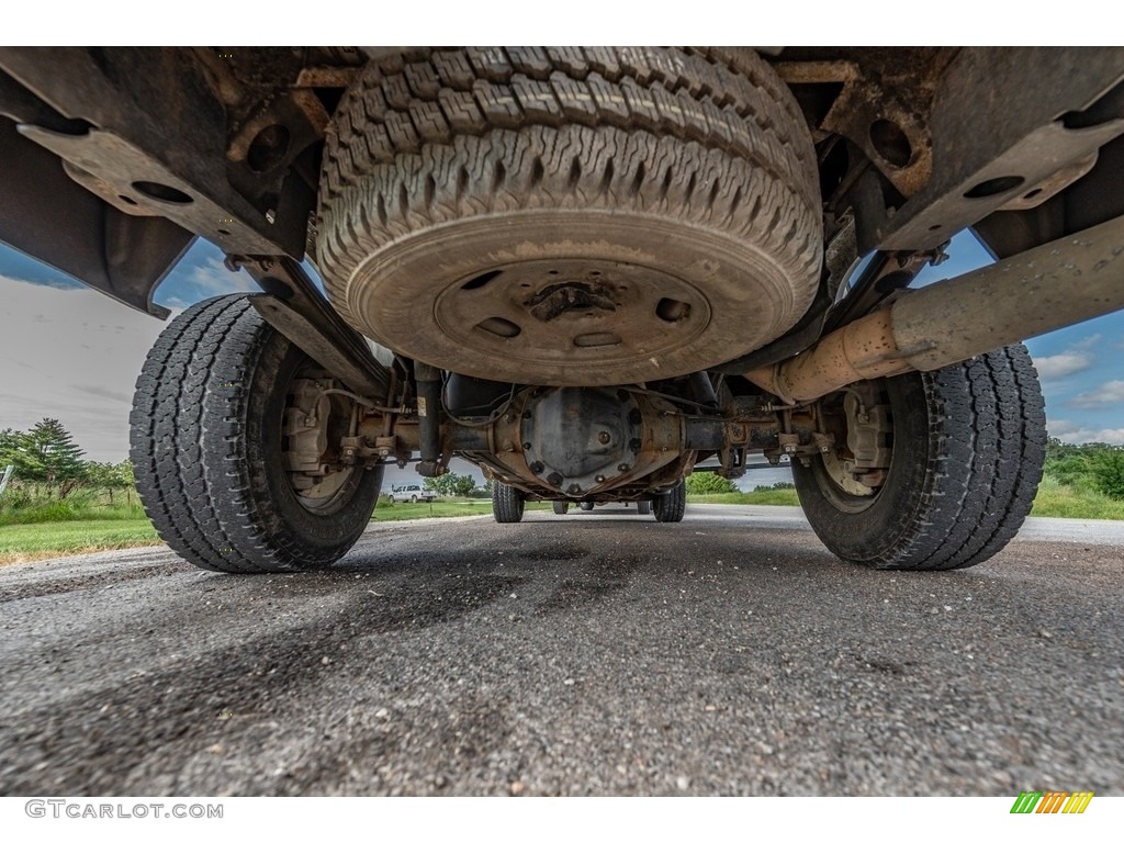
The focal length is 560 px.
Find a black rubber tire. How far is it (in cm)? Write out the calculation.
Pixel: (576, 178)
Opposite edges: (321, 195), (815, 191)
Apparent size = sqrt((815 - 321)**2 + (195 - 191)**2) = 494 px
Real size ~ 66.2 cm
Depth = focal length * real size / apparent size = 560 * 66.2 / 494 = 75.0 cm
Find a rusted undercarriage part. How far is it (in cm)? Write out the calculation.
Pixel: (592, 440)
Opposite edges: (339, 450), (852, 450)
Apparent size = 852 - 339 = 513 px
Real size ~ 143.5 cm
Depth = focal length * real size / apparent size = 560 * 143.5 / 513 = 156.6 cm
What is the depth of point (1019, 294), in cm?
86.3
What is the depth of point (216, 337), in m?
1.31
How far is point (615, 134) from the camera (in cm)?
70.9
